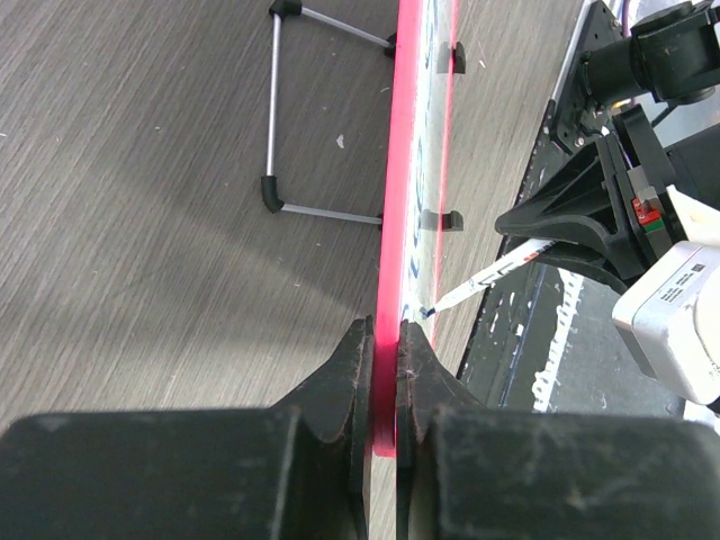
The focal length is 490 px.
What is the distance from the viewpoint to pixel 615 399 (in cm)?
55.9

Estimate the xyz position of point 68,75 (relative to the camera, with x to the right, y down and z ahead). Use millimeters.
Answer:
(-167, -112, 288)

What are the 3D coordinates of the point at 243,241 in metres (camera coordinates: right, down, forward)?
(-0.079, -0.020, 0.338)

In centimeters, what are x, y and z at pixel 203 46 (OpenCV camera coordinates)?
(-10.3, -14.8, 32.8)

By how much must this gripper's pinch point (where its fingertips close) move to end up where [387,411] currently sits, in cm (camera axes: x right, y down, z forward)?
(-0.2, 0.4, -7.1)

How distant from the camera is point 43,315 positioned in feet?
0.92

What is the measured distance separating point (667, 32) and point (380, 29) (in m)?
0.26

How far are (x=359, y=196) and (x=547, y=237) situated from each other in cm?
16.5

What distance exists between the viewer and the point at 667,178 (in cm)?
18.6

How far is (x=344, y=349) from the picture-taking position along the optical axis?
0.375ft

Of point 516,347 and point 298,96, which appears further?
point 516,347

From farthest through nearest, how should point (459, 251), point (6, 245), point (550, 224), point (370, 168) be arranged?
1. point (459, 251)
2. point (370, 168)
3. point (6, 245)
4. point (550, 224)

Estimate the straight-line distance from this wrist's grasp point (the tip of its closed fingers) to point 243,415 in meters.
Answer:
0.12

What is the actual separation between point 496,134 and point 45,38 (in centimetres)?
36.2

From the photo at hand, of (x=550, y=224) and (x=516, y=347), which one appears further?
(x=516, y=347)

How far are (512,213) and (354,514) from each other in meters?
0.27

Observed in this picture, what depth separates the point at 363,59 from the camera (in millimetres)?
392

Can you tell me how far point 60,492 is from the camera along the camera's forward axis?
0.03 m

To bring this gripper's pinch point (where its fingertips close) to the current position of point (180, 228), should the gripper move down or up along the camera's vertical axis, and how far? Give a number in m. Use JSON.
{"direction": "up", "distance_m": 0.045}

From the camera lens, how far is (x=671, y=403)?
62.6cm

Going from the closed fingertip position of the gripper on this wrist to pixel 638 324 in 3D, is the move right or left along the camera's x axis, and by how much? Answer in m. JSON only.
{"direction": "right", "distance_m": 0.084}

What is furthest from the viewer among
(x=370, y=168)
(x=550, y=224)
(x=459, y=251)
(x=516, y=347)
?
(x=516, y=347)

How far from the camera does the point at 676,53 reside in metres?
0.42

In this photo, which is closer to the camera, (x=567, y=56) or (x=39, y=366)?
(x=39, y=366)

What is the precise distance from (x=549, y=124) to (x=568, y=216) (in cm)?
31.9

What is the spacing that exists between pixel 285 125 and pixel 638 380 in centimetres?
52.3

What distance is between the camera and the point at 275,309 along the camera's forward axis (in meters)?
0.35
